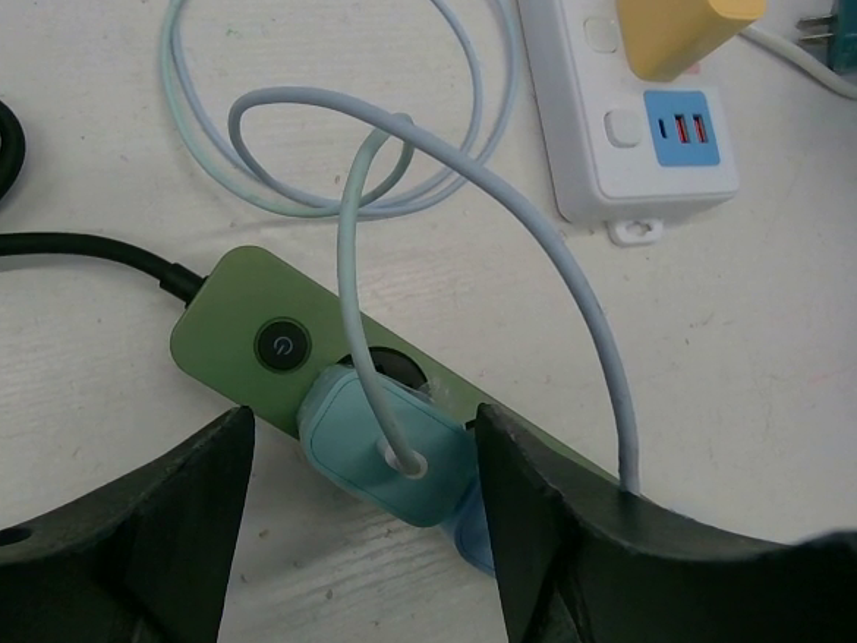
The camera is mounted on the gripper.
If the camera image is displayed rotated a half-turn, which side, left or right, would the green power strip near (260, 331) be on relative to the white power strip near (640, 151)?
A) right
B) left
A
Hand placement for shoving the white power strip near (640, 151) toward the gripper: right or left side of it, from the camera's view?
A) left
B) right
B
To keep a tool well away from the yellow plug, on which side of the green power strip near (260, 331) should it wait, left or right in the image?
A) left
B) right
A
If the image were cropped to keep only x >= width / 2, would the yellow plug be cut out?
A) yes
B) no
B
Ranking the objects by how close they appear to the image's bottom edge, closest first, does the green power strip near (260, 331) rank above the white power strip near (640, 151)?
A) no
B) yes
B
